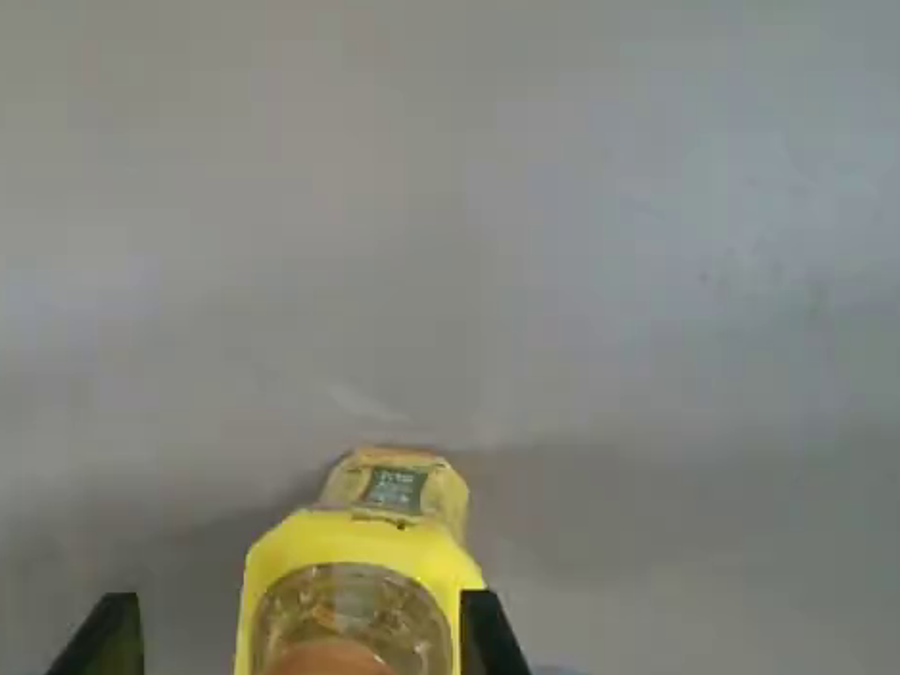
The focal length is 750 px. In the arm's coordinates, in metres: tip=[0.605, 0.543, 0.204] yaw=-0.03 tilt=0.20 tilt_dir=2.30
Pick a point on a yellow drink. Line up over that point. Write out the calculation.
Yellow drink: at (354, 624)
Where the gripper would land: (309, 603)
Gap right in the image ≈ 0.009 m
Gap up in the image ≈ -0.004 m
Image right, in the arm's axes = (cos(yaw), sin(yaw)) = (cos(-0.03), sin(-0.03)) = (1.000, -0.030)
Image up, in the arm's axes = (-sin(yaw), cos(yaw)) = (0.030, 1.000)
Move = gap right · image right + gap up · image up = 0.009 · (1.000, -0.030) + (-0.004) · (0.030, 1.000) = (0.009, -0.004) m
Target = tip + move = (0.605, 0.543) + (0.009, -0.004) = (0.614, 0.539) m
Length of the move = √(0.009² + (-0.004)²) = 0.010 m
Lined up before the move (within 0.02 m)? 0.010 < 0.02, so yes
